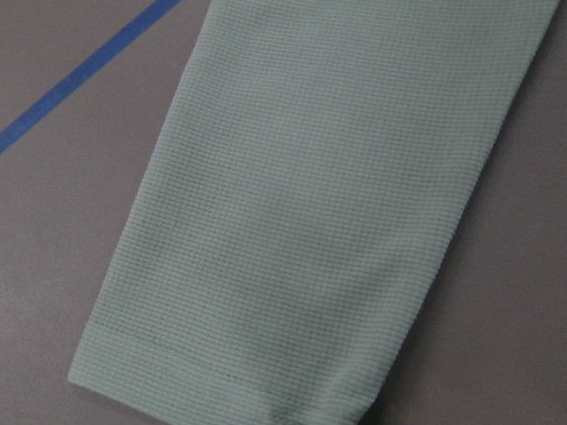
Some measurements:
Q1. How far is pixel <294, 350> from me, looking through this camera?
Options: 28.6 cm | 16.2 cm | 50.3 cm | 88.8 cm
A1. 16.2 cm

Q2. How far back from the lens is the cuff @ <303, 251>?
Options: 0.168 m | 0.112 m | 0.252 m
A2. 0.168 m

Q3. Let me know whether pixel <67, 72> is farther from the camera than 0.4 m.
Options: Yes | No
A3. No

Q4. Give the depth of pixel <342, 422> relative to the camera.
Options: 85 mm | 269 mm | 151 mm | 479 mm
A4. 151 mm

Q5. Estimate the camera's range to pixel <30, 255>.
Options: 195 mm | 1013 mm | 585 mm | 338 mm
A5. 195 mm

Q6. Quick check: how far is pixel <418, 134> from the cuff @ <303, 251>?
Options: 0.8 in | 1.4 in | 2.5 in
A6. 2.5 in

